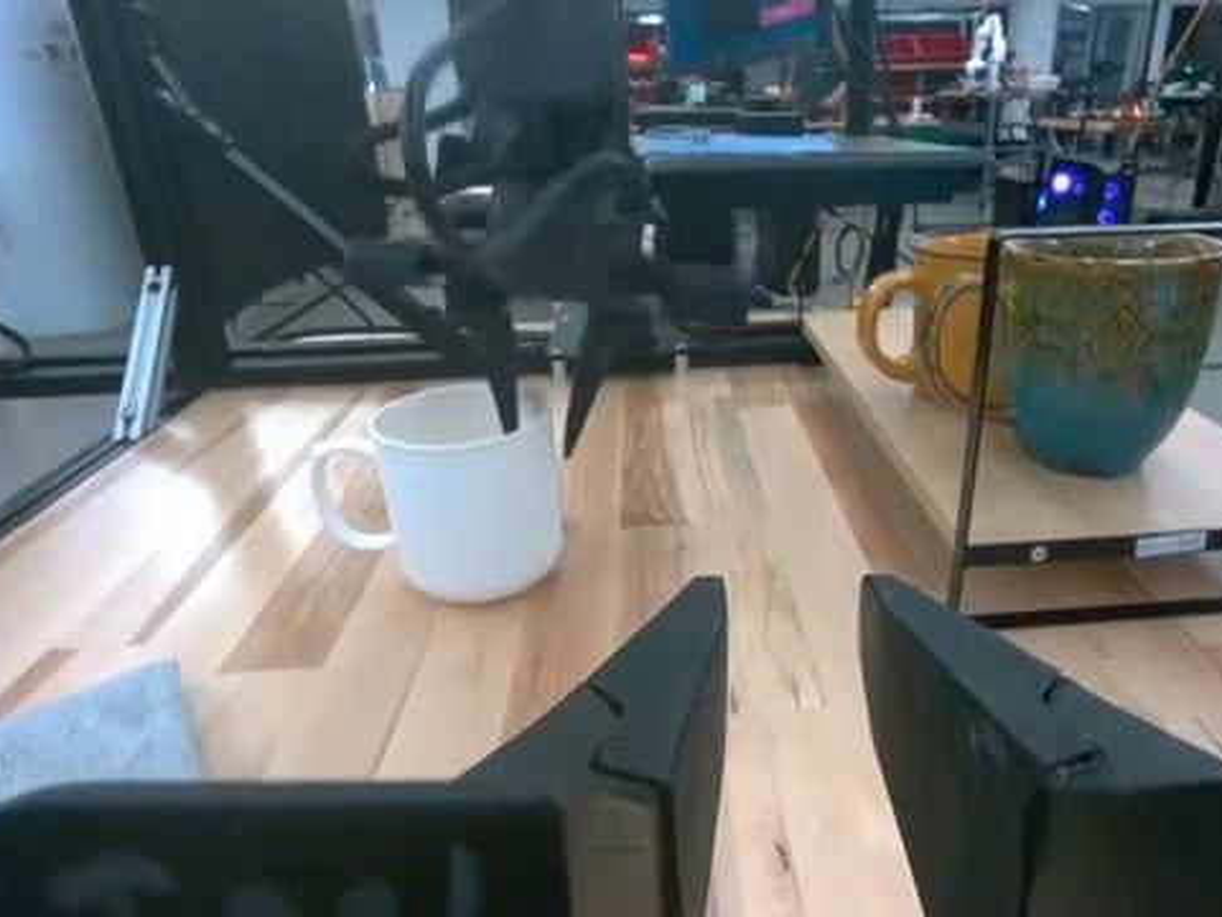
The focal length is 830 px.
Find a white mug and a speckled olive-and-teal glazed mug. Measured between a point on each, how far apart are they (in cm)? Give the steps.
White mug: pixel (469, 480), depth ~ 37.2 cm
Speckled olive-and-teal glazed mug: pixel (1108, 301), depth ~ 37.7 cm
Gap across the image ~ 30.2 cm
Depth gap = 37.7 - 37.2 = 0.5 cm
Straight-line distance = sqrt(gap across the image**2 + depth gap**2) = sqrt(30.2**2 + 0.5**2) = 30.2 cm
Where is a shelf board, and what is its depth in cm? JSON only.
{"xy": [1210, 485], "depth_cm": 42.0}
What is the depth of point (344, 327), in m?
0.800
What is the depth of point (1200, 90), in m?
4.140
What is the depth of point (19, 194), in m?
3.425
